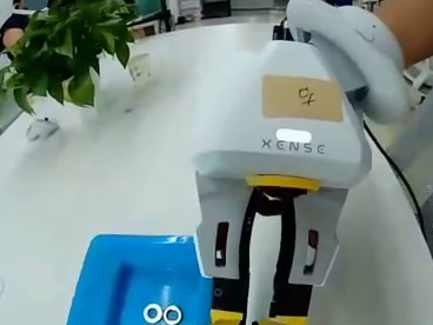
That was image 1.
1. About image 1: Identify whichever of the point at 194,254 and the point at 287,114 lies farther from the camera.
The point at 194,254
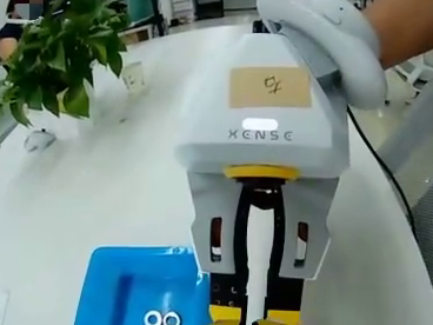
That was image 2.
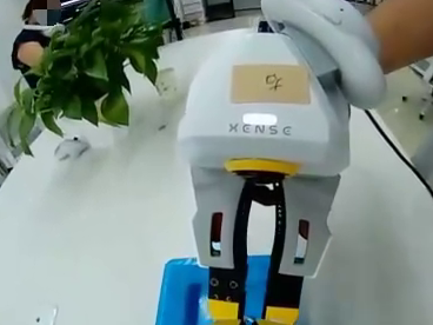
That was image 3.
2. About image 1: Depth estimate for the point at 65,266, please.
Roughly 0.250 m
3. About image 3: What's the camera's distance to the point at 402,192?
Roughly 0.289 m
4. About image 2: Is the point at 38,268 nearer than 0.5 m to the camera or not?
Yes
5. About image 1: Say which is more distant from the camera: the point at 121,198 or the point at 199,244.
The point at 121,198
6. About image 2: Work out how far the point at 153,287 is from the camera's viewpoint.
Roughly 0.233 m
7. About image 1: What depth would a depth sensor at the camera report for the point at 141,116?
Roughly 0.509 m
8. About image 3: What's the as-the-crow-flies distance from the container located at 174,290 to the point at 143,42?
Roughly 0.437 m
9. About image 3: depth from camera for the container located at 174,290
Roughly 0.227 m
